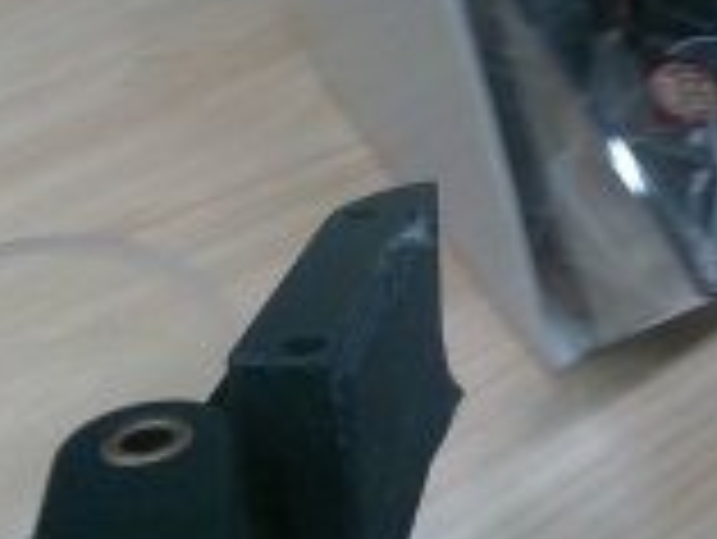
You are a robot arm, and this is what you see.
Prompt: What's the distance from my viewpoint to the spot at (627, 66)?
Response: Roughly 6.7 inches.

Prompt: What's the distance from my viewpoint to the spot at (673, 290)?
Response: Roughly 6.3 inches.

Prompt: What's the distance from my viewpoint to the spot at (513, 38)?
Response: Roughly 6.5 inches.

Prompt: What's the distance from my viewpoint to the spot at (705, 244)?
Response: Roughly 6.0 inches.

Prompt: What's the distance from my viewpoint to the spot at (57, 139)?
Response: Roughly 12.4 inches.

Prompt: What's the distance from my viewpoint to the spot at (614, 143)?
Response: Roughly 6.0 inches.

